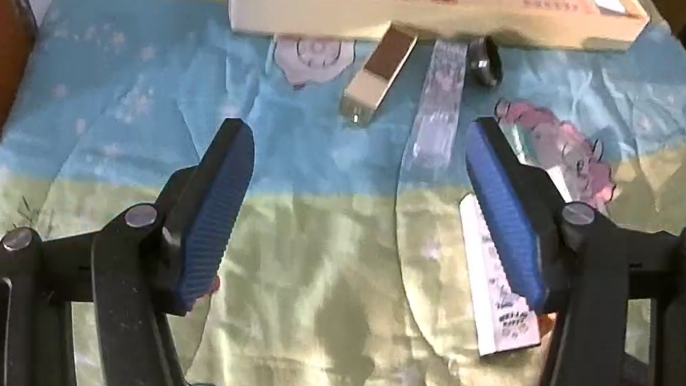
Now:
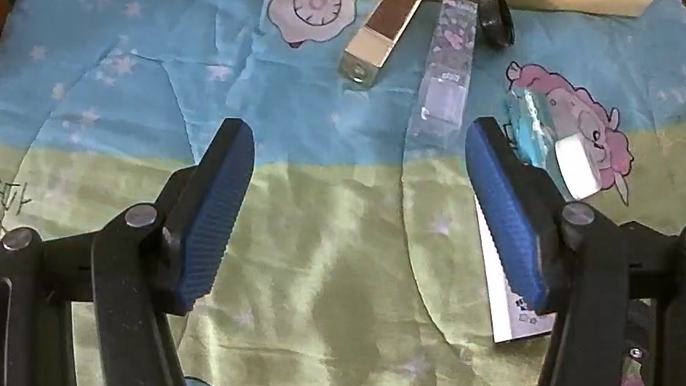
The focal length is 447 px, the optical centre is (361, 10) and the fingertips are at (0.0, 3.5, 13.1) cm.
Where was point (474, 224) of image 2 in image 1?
[461, 247]
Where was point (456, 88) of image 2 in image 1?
[445, 126]
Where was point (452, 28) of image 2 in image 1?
[443, 70]
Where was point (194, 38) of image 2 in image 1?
[205, 79]
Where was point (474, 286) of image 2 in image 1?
[460, 303]
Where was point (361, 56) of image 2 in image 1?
[359, 96]
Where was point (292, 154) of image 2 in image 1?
[296, 186]
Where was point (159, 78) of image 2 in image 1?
[174, 117]
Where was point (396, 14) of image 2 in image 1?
[391, 56]
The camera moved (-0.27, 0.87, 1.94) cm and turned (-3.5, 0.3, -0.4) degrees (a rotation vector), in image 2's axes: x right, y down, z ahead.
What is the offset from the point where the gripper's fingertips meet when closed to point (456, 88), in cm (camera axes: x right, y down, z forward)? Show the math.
Match in image 1: (445, 126)
Lens distortion: small
Without the rotation = (445, 126) rotated by (3.5, -0.3, 0.4) degrees = (441, 98)
Parallax in x = 441 − 456 = -15 px
Pixels from centre = 441 − 361 = 80 px
Depth = (focal length × move right − pixels from centre × move ahead) / parallax = (447 × (-0.27) − 80 × 1.94) / (-15) = (-120.69 − 155.2) / (-15) = -275.89 / (-15) = 18.4 cm
Right of the camera = (x − centre x) × depth / focal length = (456 − 361) × 18.4 / 447 = 3.9 cm
Down from the camera = (y − centre y) × depth / focal length = (88 − 10) × 18.4 / 447 = 3.2 cm
From the fingertips = (right, down, depth) − fingertips = (3.9, 3.2, 18.4) − (0.0, 3.5, 13.1) = (3.9, -0.3, 5.3) cm
Between the fingers? no
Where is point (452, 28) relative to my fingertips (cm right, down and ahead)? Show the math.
Match in image 1: (443, 70)
Lens distortion: small
Without the rotation = (443, 70) rotated by (3.5, -0.3, 0.4) degrees = (440, 43)
Parallax in y = 43 − 28 = 15 px
Pixels from centre = 43 − 10 = 33 px
Depth = (focal length × move down − pixels from centre × move ahead) / parallax = (447 × 0.87 − 33 × 1.94) / 15 = (388.89 − 64.02) / 15 = 324.87 / 15 = 21.7 cm
Right of the camera = (x − centre x) × depth / focal length = (452 − 361) × 21.7 / 447 = 4.4 cm
Down from the camera = (y − centre y) × depth / focal length = (28 − 10) × 21.7 / 447 = 0.9 cm
From the fingertips = (right, down, depth) − fingertips = (4.4, 0.9, 21.7) − (0.0, 3.5, 13.1) = (4.4, -2.6, 8.6) cm
Between the fingers? no
